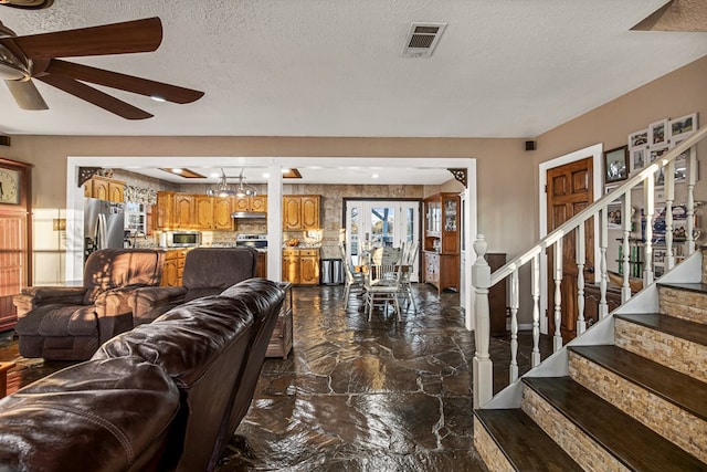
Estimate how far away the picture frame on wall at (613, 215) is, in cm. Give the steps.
Edge pixels: (614, 203), (614, 229)
Real span ≈ 22.8 cm
Apparent span = 229 − 203 = 26 px
Focal length ≈ 360 px
Depth = focal length × real span / apparent span = 360 × 22.8 / 26 = 315.7 cm
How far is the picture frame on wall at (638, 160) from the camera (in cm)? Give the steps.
Edge pixels: (647, 147), (630, 174)
Real span ≈ 25.7 cm
Apparent span = √((647 − 630)² + (174 − 147)²) = 32 px
Depth = focal length × real span / apparent span = 360 × 25.7 / 32 = 289.1 cm
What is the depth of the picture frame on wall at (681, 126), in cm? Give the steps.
Edge pixels: (697, 112), (670, 143)
Real span ≈ 29.3 cm
Apparent span = √((697 − 670)² + (143 − 112)²) = 41 px
Depth = focal length × real span / apparent span = 360 × 29.3 / 41 = 257.3 cm
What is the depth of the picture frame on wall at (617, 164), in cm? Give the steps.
Edge pixels: (615, 147), (617, 182)
Real span ≈ 30.4 cm
Apparent span = √((617 − 615)² + (182 − 147)²) = 35 px
Depth = focal length × real span / apparent span = 360 × 30.4 / 35 = 312.7 cm
